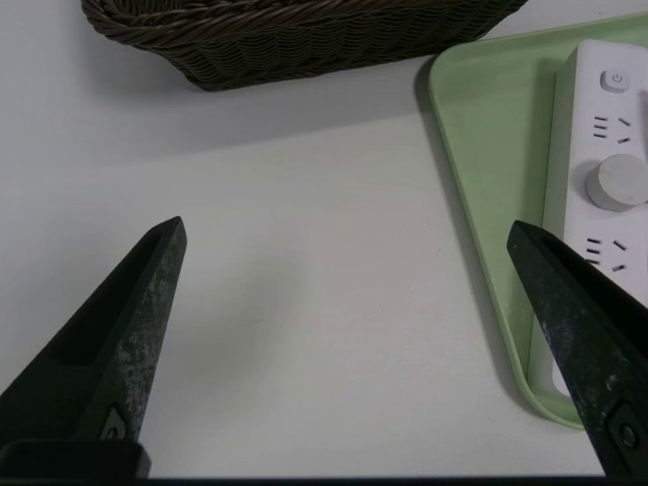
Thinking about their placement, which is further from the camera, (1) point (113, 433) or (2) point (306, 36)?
(2) point (306, 36)

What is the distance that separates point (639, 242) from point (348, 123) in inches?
7.75

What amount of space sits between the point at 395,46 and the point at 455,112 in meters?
0.064

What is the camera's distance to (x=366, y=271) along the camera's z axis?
28.4 cm

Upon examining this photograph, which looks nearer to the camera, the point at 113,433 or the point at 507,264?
the point at 113,433

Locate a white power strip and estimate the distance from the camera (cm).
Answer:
(606,136), 27.4 cm

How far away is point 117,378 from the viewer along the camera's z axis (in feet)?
0.250

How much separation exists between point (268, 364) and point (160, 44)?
193 mm

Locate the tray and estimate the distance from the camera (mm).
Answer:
[489, 168], 304 mm

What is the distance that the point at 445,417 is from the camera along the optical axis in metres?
0.255

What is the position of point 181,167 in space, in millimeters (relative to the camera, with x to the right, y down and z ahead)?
(-103, -54, 311)

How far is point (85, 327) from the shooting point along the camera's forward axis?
0.263ft

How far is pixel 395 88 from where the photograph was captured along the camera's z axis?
329 millimetres

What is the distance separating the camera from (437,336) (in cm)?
27.0

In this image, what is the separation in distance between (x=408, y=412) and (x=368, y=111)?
0.209 meters

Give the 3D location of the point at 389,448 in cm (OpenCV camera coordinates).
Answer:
(3.7, 11.8, 25.0)

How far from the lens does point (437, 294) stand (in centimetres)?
27.8

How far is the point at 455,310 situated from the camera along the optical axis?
27.5cm
